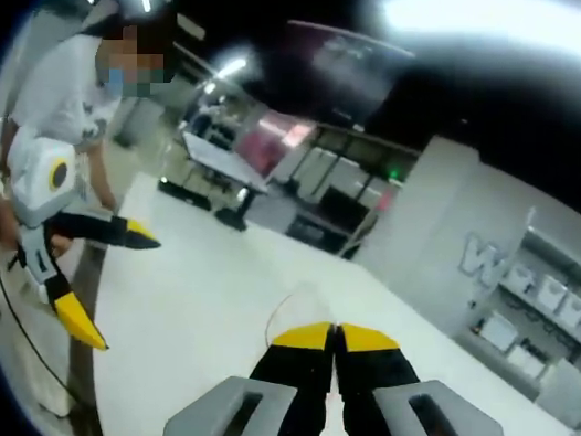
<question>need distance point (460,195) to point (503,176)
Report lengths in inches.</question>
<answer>Roughly 25.4 inches in a straight line.</answer>
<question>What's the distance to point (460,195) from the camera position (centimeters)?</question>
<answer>Roughly 225.2 centimeters.</answer>
